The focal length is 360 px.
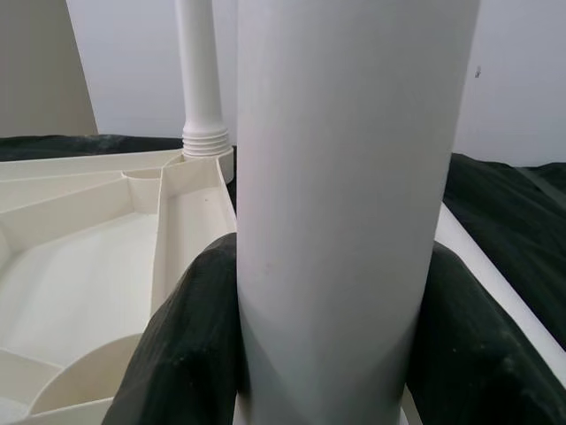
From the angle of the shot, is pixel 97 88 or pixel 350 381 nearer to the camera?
pixel 350 381

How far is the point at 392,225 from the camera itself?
57mm

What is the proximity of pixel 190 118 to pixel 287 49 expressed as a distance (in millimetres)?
441

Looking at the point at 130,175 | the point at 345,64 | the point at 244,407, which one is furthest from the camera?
the point at 130,175

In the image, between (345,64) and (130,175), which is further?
(130,175)

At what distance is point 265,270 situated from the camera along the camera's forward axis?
2.39 inches

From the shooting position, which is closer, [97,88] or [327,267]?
[327,267]

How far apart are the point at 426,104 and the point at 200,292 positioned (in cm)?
4.9

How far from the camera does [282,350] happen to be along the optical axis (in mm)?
63

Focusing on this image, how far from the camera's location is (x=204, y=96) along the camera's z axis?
1.485 ft

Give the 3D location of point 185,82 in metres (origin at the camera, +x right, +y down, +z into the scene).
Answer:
(-0.125, -0.159, 0.452)

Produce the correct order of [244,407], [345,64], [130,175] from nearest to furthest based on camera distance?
[345,64]
[244,407]
[130,175]

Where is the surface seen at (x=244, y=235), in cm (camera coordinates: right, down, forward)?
(-0.7, 0.5, 6.3)

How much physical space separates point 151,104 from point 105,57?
0.087 metres

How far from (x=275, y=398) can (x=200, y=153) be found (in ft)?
1.445

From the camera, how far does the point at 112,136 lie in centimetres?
50.7

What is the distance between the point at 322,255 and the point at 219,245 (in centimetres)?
3.0

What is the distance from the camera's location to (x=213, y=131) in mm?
467

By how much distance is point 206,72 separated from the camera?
441mm

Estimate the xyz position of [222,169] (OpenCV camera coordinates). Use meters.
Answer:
(-0.082, -0.052, 0.482)

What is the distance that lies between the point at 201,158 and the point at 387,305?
43.7 cm

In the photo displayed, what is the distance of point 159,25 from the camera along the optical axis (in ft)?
1.434

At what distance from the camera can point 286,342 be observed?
2.43 inches
